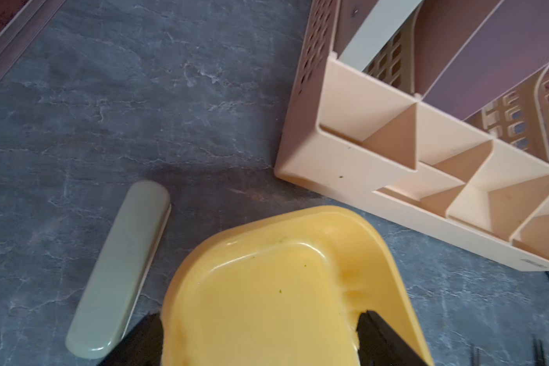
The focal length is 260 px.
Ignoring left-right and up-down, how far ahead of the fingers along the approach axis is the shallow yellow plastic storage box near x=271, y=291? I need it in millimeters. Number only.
98
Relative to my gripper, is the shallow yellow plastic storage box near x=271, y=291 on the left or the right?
right
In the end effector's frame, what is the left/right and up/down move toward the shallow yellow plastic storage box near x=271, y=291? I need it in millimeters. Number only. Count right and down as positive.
[10, 96]
